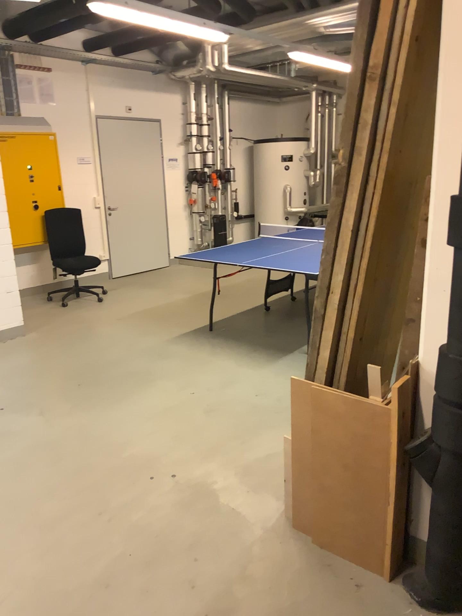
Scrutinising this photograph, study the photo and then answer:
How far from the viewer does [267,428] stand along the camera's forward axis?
10.0 feet

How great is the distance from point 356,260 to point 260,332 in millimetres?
2965

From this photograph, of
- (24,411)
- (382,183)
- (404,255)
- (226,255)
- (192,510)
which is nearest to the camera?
(382,183)

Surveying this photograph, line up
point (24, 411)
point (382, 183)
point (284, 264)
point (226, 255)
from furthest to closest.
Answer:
point (226, 255) > point (284, 264) > point (24, 411) > point (382, 183)

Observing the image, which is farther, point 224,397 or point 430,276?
point 224,397

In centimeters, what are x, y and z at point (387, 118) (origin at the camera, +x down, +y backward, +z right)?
(-62, -173, 53)

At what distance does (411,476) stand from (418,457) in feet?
0.71

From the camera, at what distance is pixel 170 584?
1.93 m

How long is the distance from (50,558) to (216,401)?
5.03 ft

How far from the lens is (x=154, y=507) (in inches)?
93.3

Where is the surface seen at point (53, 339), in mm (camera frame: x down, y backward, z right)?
(352, -4719, -1638)

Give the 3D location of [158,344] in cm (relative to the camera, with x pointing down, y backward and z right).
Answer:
(38, -457, -64)

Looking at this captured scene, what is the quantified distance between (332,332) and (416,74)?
98 cm

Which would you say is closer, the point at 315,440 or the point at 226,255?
the point at 315,440

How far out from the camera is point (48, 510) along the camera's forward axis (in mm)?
2377

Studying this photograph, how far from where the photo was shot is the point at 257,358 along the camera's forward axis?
13.7ft

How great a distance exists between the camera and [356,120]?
68.4 inches

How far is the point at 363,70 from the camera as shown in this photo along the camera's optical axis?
5.53 feet

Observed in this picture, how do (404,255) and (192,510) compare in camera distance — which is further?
(192,510)

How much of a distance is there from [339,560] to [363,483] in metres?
0.37

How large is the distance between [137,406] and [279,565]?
164 centimetres

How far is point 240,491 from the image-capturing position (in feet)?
8.09

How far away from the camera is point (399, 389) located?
1836mm
